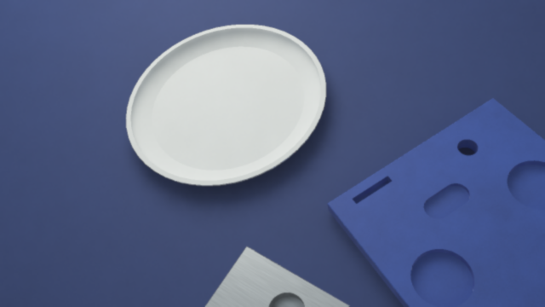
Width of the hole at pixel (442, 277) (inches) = 1.6
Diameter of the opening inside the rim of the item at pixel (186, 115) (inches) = 6.9
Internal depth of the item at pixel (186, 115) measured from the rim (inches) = 0.4
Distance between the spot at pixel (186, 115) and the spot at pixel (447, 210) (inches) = 9.5
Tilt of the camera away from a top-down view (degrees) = 35
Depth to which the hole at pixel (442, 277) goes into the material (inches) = 0.2
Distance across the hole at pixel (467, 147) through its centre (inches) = 0.6
